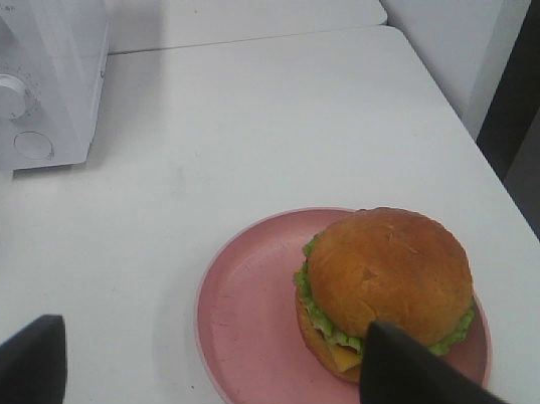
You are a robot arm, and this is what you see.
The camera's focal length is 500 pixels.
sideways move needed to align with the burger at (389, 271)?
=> 0.106m to the right, approximately.
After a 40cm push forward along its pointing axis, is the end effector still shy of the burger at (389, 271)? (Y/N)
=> N.
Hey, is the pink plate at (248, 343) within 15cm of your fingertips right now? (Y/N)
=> N.
